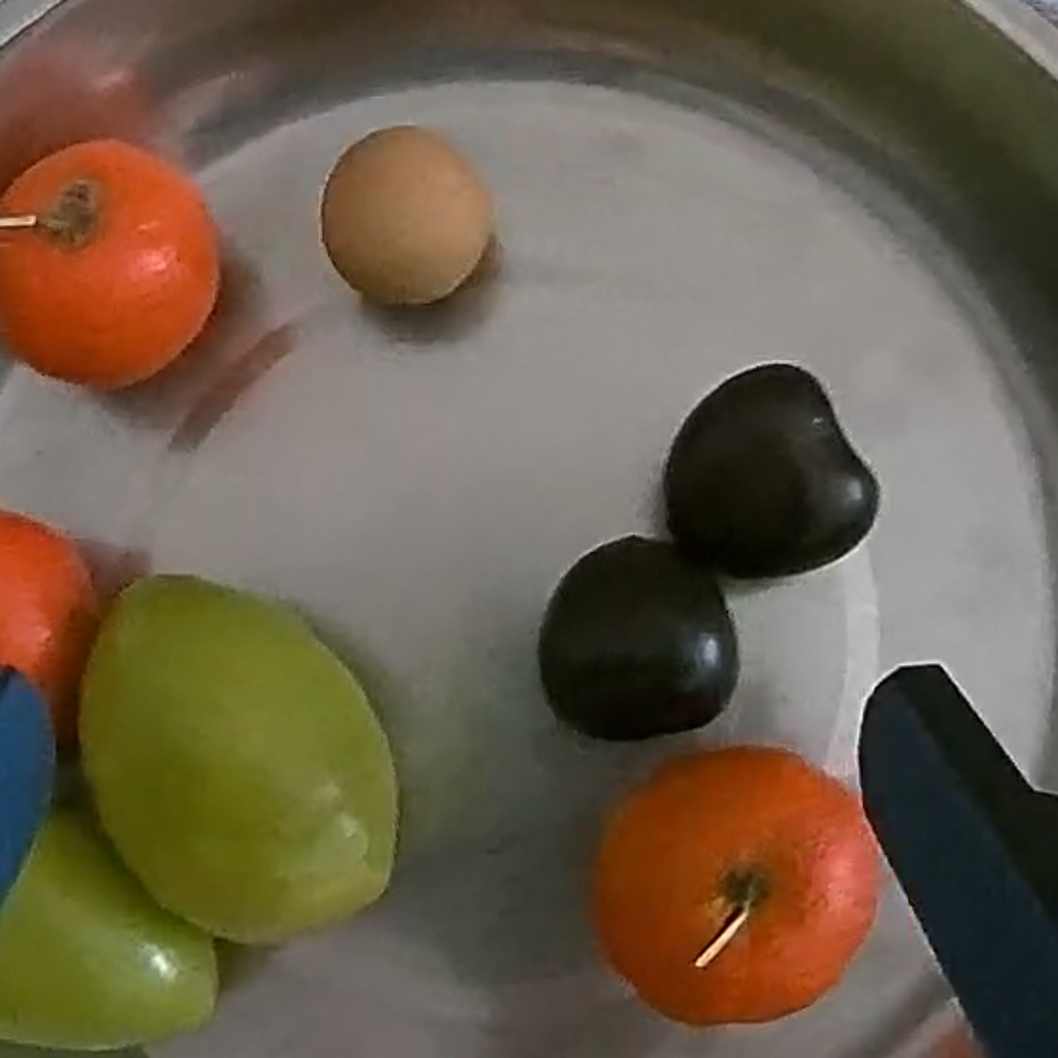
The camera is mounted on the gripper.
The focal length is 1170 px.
**Question:** Check whether the width of the small round tan fruit at <406, 222> is under 5.6 centimetres. Return a boolean.
**Answer:** True

**Question:** Can you tell how far the small round tan fruit at <406, 222> is from the camera, in cm? Just the number.
**Answer:** 16

